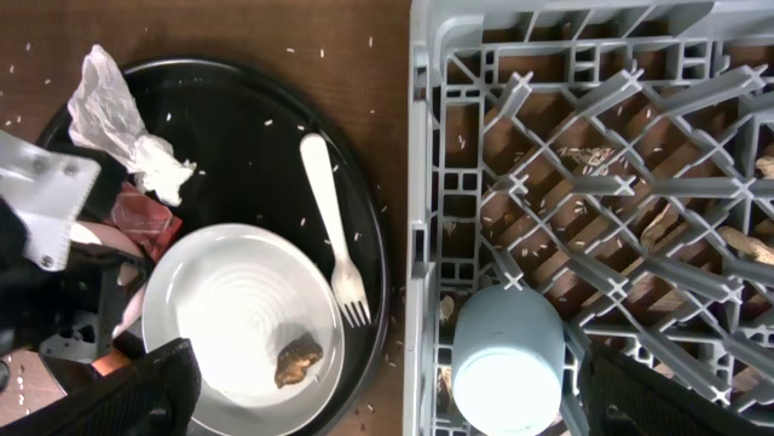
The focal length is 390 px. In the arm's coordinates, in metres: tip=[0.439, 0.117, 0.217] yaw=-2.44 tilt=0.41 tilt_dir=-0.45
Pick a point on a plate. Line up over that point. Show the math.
Plate: pixel (240, 294)
Going straight down, the gripper lands at: (424, 266)
Gap right in the picture ~ -0.168 m
Gap up in the picture ~ -0.048 m
Picture right, in the arm's axes = (cos(yaw), sin(yaw)) = (cos(-2.44), sin(-2.44)) = (-0.764, -0.645)
Picture up, in the arm's axes = (-sin(yaw), cos(yaw)) = (0.645, -0.764)
Move = gap right * picture right + gap up * picture up = -0.168 * (-0.764, -0.645) + (-0.048) * (0.645, -0.764) = (0.097, 0.145) m
Target = tip + move = (0.439, 0.117) + (0.097, 0.145) = (0.536, 0.262) m
Length of the move = sqrt(0.097**2 + 0.145**2) = 0.174 m
Already lined up (within 0.02 m)? 0.174 >= 0.02, so no
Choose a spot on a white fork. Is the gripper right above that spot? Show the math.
White fork: pixel (347, 286)
Going straight down, the gripper lands at: (424, 266)
Gap right in the picture ~ -0.068 m
Gap up in the picture ~ -0.032 m
Picture right, in the arm's axes = (cos(yaw), sin(yaw)) = (cos(-2.44), sin(-2.44)) = (-0.764, -0.645)
Picture up, in the arm's axes = (-sin(yaw), cos(yaw)) = (0.645, -0.764)
Move = gap right * picture right + gap up * picture up = -0.068 * (-0.764, -0.645) + (-0.032) * (0.645, -0.764) = (0.031, 0.068) m
Target = tip + move = (0.439, 0.117) + (0.031, 0.068) = (0.470, 0.185) m
Length of the move = sqrt(0.031**2 + 0.068**2) = 0.075 m
Lined up (within 0.02 m)? 0.075 >= 0.02, so no
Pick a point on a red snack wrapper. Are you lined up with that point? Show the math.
Red snack wrapper: pixel (143, 218)
Going straight down, the gripper lands at: (424, 266)
Gap right in the picture ~ -0.258 m
Gap up in the picture ~ 0.019 m
Picture right, in the arm's axes = (cos(yaw), sin(yaw)) = (cos(-2.44), sin(-2.44)) = (-0.764, -0.645)
Picture up, in the arm's axes = (-sin(yaw), cos(yaw)) = (0.645, -0.764)
Move = gap right * picture right + gap up * picture up = -0.258 * (-0.764, -0.645) + 0.019 * (0.645, -0.764) = (0.209, 0.152) m
Target = tip + move = (0.439, 0.117) + (0.209, 0.152) = (0.648, 0.269) m
Length of the move = sqrt(0.209**2 + 0.152**2) = 0.258 m
Lined up (within 0.02 m)? 0.258 >= 0.02, so no
